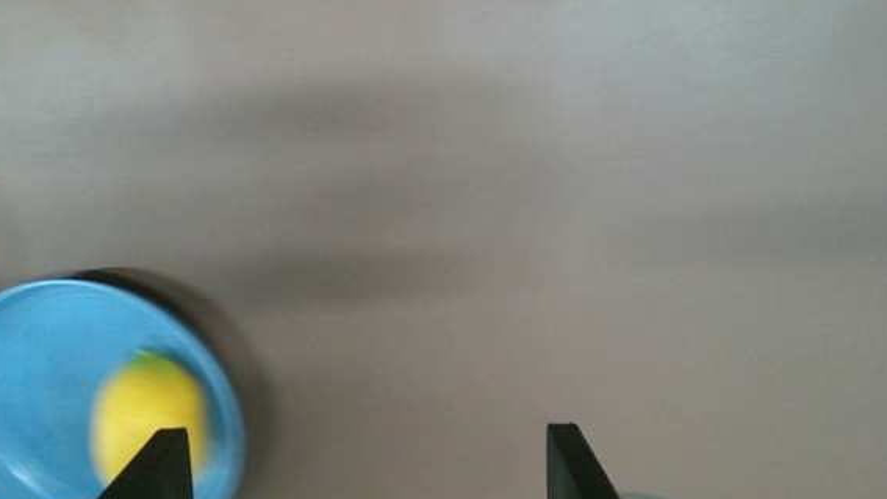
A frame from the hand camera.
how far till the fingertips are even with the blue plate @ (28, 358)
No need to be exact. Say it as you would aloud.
Two hundred thirty-two millimetres.
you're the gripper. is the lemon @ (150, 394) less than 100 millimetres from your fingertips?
No.
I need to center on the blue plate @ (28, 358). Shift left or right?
Left.
